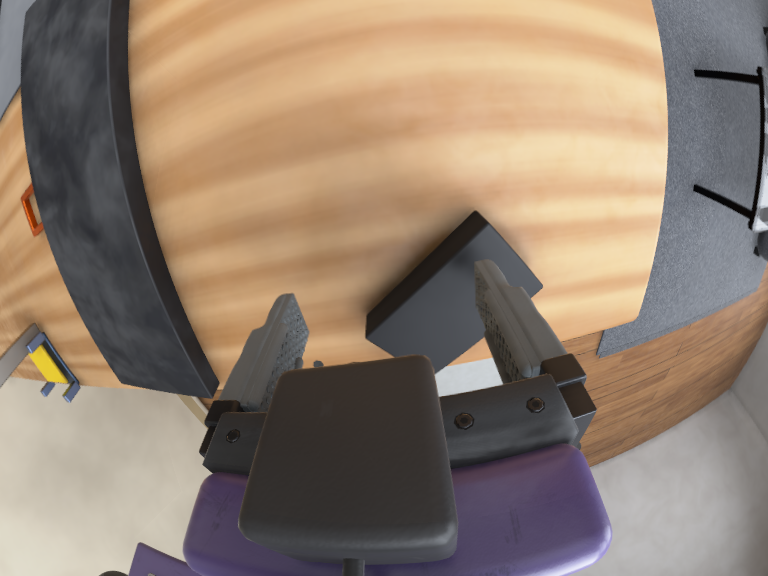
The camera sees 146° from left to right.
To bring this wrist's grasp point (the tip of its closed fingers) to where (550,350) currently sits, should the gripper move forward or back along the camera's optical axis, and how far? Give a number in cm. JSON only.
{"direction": "back", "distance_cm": 7.3}

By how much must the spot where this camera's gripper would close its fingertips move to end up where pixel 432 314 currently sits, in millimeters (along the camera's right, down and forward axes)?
(30, 11, 33)

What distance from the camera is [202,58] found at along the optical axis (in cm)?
12.5

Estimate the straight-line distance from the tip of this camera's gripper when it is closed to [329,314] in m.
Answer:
0.08

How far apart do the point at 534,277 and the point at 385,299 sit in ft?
0.34

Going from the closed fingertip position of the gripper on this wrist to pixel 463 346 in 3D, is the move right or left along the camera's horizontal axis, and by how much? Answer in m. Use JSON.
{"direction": "right", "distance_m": 0.055}

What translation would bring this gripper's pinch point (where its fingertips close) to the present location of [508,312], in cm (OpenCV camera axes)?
(4.6, 0.3, -5.0)

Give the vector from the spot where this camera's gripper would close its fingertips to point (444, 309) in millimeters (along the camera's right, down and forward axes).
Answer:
(37, 8, 31)

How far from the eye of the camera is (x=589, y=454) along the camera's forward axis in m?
2.04

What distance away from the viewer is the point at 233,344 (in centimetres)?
24.2

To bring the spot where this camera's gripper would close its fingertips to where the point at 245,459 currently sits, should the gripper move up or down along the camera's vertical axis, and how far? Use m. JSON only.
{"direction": "down", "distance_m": 0.037}

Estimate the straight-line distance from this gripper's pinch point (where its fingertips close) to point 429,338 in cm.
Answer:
5.9

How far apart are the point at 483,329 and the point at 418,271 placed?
0.199ft

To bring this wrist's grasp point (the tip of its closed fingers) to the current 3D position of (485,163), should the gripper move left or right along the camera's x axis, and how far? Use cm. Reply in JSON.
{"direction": "right", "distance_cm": 6.1}

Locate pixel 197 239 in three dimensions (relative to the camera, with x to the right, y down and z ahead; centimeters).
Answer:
(-13.7, -3.6, 19.0)

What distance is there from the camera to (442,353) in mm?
209

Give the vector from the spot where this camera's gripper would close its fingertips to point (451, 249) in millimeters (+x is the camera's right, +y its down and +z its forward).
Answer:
(39, -29, 18)

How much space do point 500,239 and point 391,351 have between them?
105 millimetres

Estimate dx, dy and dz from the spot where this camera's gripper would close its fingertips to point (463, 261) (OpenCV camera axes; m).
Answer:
(0.045, -0.022, 0.013)

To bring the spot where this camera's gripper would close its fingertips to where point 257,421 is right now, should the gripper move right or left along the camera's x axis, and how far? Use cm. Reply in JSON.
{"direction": "left", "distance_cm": 3.6}
